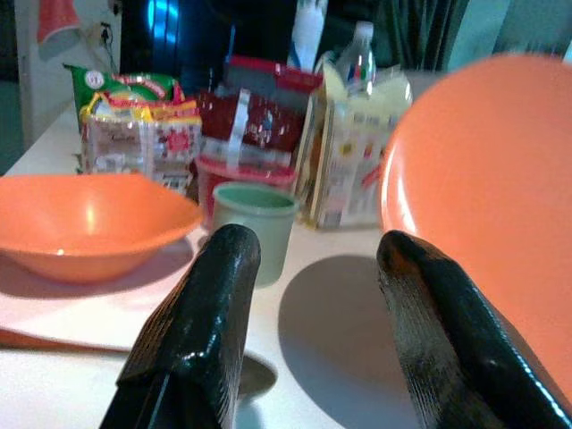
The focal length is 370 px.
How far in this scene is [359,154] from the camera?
506mm

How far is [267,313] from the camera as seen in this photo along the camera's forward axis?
0.318 meters

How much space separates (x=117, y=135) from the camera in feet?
1.482

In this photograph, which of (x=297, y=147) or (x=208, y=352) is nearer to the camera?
(x=208, y=352)

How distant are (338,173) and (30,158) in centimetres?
48.9

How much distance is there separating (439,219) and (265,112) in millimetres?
369

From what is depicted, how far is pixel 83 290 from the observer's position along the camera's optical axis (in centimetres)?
29.7

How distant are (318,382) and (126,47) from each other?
1.947 ft

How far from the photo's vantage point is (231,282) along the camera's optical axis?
0.231 ft

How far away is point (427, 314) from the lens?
0.070m

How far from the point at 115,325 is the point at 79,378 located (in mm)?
51

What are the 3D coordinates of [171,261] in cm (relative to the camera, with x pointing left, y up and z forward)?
(12.0, -4.7, 37.1)

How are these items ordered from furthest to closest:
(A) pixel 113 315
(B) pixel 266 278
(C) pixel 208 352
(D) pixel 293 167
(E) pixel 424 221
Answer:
(D) pixel 293 167, (B) pixel 266 278, (A) pixel 113 315, (E) pixel 424 221, (C) pixel 208 352

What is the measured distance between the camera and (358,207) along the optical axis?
0.540 m

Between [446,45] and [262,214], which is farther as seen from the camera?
[446,45]

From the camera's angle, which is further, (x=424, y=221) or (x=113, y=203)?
(x=113, y=203)

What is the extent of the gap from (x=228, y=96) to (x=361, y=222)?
0.272m

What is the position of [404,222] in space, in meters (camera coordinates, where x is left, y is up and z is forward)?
(-0.069, -0.004, 0.217)

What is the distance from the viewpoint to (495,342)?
0.192 feet

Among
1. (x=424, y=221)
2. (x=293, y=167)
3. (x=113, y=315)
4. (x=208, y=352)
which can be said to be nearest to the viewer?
(x=208, y=352)

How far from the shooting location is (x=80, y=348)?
9.52 inches

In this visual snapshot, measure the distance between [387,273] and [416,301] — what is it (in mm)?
23

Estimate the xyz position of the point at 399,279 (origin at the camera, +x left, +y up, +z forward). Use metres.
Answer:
(-0.027, -0.016, 0.088)
